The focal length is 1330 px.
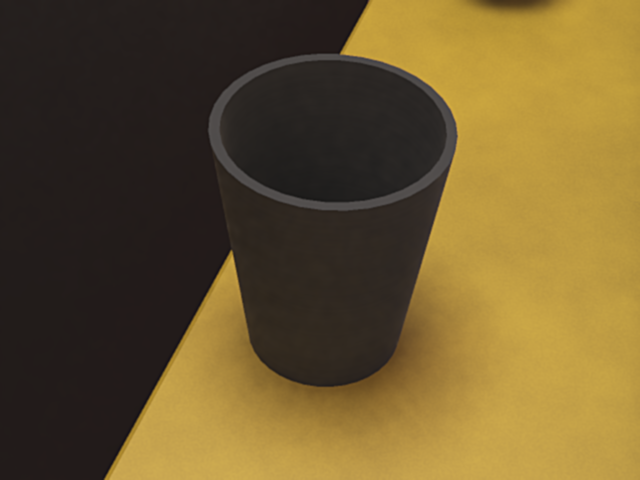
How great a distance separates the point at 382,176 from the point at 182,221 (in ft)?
3.321

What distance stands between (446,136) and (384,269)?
41mm

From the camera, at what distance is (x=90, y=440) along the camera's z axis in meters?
1.297

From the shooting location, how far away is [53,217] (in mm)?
1084

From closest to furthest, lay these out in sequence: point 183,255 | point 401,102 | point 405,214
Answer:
point 405,214 < point 401,102 < point 183,255

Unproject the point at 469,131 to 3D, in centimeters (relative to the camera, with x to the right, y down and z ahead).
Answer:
(5.6, -4.1, 50.1)

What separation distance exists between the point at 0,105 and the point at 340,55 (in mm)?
603

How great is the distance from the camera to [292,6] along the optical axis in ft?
5.306

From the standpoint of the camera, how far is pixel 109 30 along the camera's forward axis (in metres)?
1.102

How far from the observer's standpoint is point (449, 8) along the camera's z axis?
0.561m

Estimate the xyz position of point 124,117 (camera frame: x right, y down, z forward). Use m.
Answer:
(-0.173, -0.109, 1.180)

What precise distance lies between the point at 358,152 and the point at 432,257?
2.35 inches

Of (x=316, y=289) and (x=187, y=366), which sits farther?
(x=187, y=366)

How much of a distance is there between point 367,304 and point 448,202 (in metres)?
0.103

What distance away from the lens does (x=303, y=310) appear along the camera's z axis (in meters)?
0.379

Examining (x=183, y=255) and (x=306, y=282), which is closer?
(x=306, y=282)

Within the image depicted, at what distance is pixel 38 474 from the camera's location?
1.187m

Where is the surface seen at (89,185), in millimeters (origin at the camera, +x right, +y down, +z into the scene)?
(-198, -47, 1140)

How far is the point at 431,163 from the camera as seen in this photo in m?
0.384

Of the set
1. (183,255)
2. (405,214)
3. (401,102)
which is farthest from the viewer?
(183,255)

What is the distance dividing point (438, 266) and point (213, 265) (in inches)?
44.20

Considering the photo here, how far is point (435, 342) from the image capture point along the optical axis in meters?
0.423

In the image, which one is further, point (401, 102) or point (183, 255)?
point (183, 255)
